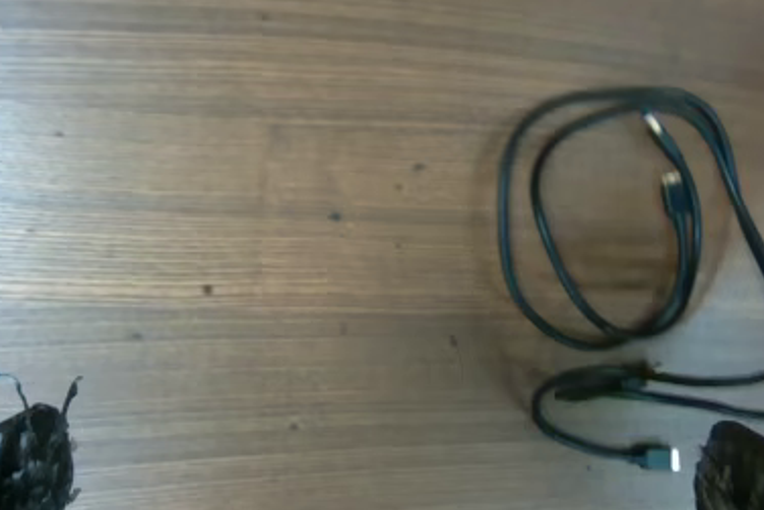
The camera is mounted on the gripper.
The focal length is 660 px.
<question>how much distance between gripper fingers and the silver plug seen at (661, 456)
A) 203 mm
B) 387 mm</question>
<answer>B</answer>
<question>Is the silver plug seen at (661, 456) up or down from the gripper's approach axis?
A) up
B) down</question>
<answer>B</answer>
